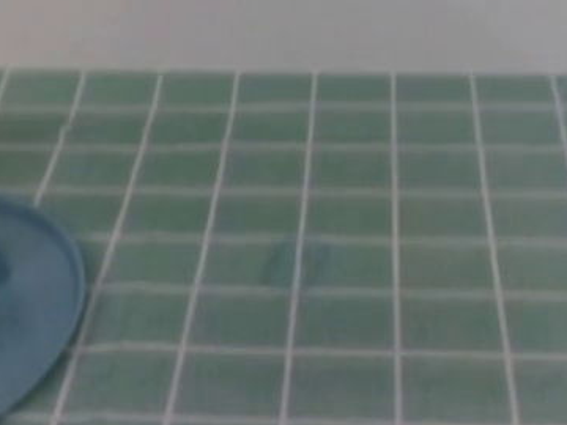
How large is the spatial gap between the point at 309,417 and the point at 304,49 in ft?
0.90

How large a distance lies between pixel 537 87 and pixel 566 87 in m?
0.02

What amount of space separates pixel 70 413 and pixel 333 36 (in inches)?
11.60

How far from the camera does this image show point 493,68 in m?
0.59

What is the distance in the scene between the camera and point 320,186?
1.702 ft

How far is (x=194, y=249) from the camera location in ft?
1.58

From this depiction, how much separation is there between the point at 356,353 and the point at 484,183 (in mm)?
143

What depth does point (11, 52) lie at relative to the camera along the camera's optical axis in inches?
24.38

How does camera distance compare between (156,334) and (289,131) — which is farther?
(289,131)

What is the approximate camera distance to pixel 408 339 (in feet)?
1.41

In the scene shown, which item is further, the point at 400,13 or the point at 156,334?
the point at 400,13

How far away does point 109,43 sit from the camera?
0.61 m

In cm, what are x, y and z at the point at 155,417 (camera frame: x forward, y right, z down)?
(39.9, -5.4, 8.7)

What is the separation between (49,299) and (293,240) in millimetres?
123

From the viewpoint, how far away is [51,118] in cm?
57.9

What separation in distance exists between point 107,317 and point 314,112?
7.63 inches

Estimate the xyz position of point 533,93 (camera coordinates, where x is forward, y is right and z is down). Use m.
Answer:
(0.577, 0.151, -0.072)

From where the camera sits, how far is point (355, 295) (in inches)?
17.82

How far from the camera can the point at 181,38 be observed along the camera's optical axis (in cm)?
60.1

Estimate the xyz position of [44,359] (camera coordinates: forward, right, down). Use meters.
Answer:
(0.422, -0.106, 0.065)
